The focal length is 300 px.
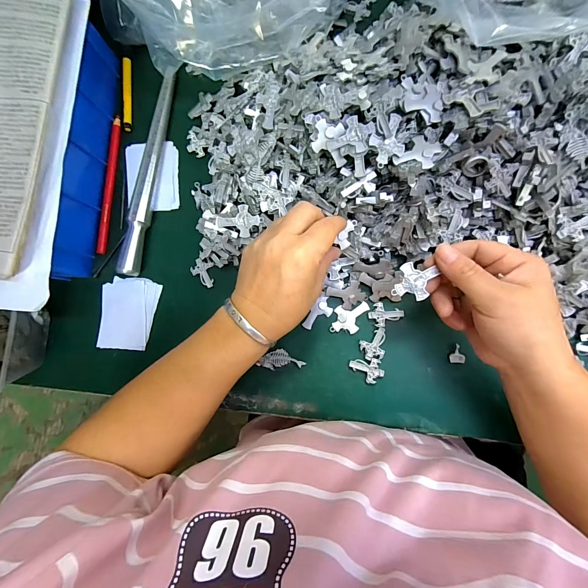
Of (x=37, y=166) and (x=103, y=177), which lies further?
(x=103, y=177)

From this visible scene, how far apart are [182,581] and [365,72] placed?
36.4 cm

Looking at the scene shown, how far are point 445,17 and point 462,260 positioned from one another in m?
0.224

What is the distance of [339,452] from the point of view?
0.213 meters

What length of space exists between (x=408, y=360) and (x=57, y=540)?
28.7 centimetres

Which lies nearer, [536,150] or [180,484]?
[180,484]

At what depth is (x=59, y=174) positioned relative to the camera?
0.270 meters

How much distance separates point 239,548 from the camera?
14.6 cm

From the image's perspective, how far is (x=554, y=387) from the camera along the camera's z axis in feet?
0.679

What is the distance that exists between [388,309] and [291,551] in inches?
8.78

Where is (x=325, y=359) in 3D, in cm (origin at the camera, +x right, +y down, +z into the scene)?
(3.4, 6.9, 32.0)

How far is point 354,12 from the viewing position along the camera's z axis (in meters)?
0.346

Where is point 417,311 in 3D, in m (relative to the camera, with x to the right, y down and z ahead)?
(0.126, 0.018, 0.311)

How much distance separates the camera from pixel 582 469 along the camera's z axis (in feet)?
0.688

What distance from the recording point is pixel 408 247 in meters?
0.297

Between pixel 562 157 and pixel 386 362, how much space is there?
0.243 metres

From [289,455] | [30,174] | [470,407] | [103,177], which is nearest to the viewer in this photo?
[289,455]

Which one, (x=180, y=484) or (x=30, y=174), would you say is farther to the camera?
(x=30, y=174)

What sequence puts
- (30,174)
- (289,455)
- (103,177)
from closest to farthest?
1. (289,455)
2. (30,174)
3. (103,177)

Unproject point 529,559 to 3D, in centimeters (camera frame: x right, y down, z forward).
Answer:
(11.9, 13.4, 15.3)

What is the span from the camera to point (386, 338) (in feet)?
1.021

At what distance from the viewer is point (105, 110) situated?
1.130 feet

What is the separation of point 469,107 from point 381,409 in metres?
0.283
